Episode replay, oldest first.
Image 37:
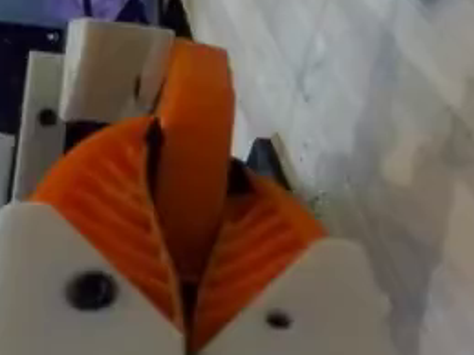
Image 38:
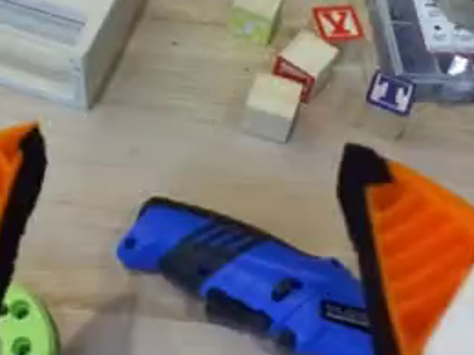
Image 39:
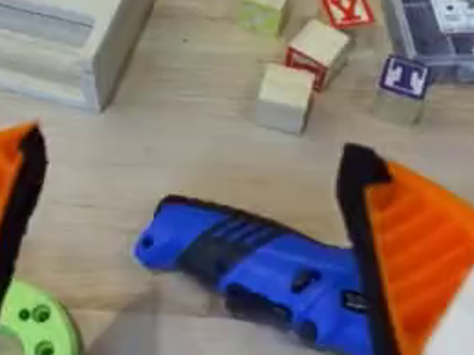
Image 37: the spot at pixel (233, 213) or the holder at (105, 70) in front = spot at pixel (233, 213)
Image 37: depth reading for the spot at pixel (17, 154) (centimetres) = 27.7
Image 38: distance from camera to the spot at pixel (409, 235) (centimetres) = 14.1
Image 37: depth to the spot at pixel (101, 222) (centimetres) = 16.6
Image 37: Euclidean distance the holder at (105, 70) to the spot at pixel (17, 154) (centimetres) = 7.5
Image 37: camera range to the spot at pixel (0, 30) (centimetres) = 185.5
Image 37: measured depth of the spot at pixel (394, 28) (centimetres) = 37.8
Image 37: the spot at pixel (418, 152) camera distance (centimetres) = 35.0
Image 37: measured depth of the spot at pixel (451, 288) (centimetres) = 31.9
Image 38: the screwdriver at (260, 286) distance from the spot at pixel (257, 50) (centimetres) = 18.9
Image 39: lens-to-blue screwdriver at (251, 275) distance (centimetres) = 34.8
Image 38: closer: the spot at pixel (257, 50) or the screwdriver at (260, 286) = screwdriver at (260, 286)
